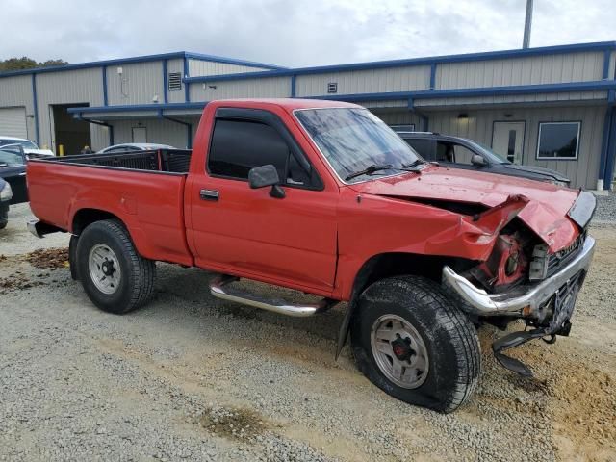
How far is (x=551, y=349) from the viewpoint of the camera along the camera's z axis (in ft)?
14.8

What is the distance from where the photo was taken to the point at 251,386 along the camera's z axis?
3893 mm

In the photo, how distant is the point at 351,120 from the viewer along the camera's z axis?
4566mm

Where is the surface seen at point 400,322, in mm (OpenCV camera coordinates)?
(636, 629, 3633)

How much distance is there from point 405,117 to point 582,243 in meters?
16.2

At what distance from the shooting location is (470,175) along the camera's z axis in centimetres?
446

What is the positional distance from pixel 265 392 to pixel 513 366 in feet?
5.62

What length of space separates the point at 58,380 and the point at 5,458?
36.3 inches

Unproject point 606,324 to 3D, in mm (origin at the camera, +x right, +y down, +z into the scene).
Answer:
(2872, 902, 5102)

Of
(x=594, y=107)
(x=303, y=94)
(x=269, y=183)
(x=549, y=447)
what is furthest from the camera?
(x=303, y=94)

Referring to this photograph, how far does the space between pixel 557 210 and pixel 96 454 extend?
338 centimetres

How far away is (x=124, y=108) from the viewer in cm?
2688

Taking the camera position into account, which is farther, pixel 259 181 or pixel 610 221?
pixel 610 221

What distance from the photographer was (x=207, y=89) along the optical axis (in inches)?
1026

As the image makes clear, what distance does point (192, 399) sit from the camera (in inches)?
145

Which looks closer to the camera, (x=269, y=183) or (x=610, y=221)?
(x=269, y=183)

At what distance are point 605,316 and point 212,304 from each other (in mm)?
4041

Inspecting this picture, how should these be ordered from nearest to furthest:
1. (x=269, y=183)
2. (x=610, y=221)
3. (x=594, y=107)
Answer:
1. (x=269, y=183)
2. (x=610, y=221)
3. (x=594, y=107)

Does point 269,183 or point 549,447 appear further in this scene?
point 269,183

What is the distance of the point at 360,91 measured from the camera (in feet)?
69.4

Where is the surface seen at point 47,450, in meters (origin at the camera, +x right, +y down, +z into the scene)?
(-1.52, 1.29, 3.11)

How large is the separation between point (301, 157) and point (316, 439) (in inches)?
77.1

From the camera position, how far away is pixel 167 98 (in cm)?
2803
